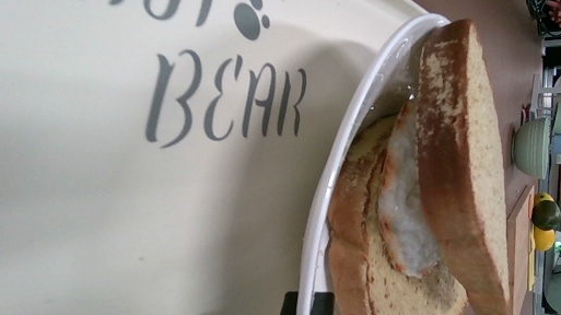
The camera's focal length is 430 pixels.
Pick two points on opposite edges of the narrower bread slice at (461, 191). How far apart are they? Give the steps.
Physical size ≈ 12.1 cm
Edge pixels: (452, 22), (468, 297)
Apparent size = √((468 - 452)² + (297 - 22)²) = 275 px
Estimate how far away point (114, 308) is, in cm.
11.6
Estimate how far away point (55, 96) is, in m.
0.101
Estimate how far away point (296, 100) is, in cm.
18.8
